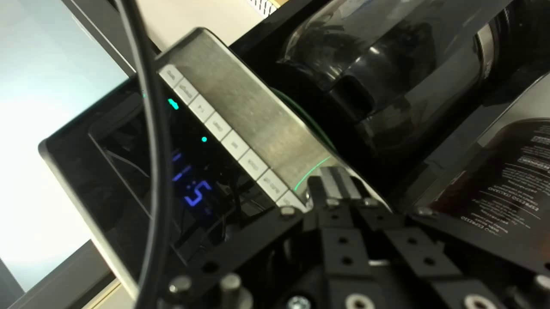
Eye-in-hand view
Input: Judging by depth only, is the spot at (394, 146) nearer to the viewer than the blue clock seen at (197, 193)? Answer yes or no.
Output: No.
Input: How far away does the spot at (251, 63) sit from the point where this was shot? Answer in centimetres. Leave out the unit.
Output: 27.4
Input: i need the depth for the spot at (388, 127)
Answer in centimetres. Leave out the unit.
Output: 21.6
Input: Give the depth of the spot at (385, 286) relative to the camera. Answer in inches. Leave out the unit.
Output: 3.4
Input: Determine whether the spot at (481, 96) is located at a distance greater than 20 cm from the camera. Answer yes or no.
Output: Yes.
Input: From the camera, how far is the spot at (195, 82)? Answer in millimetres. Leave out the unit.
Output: 199
